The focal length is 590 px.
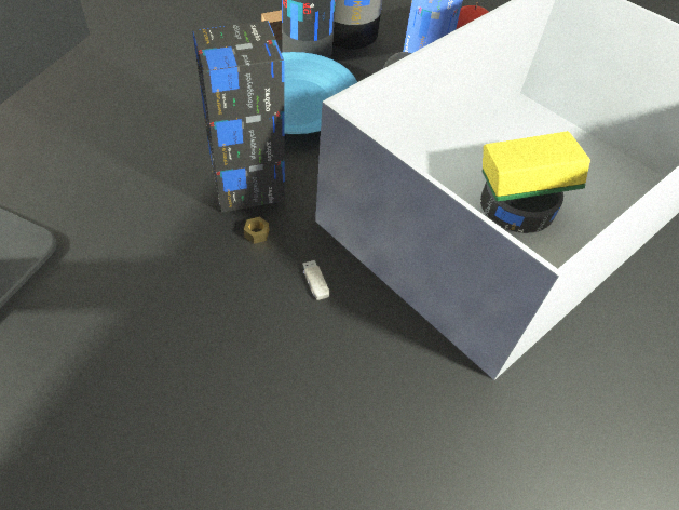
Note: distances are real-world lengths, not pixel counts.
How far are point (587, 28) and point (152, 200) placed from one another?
0.56 metres

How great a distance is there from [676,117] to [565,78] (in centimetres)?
14.0

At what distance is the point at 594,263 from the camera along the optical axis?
1.723ft

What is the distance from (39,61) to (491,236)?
0.51 metres

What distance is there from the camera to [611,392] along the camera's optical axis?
22.88 inches

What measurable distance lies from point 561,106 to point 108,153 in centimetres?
60.0

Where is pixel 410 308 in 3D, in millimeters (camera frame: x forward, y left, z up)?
(622, -73, -55)

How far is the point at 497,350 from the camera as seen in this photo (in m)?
0.55

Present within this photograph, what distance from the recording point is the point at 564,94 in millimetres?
806

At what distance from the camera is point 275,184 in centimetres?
67.5

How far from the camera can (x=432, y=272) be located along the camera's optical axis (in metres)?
0.56

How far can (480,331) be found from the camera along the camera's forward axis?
55.4 centimetres

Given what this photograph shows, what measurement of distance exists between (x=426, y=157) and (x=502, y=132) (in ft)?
0.38

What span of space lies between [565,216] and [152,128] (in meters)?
0.53

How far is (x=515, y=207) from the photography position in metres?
0.67

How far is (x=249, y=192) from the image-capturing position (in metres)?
0.67

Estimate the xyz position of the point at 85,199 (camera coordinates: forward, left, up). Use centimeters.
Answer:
(68.4, 30.5, 6.7)

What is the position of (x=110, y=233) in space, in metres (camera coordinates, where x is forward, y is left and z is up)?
(0.654, 0.262, 0.024)
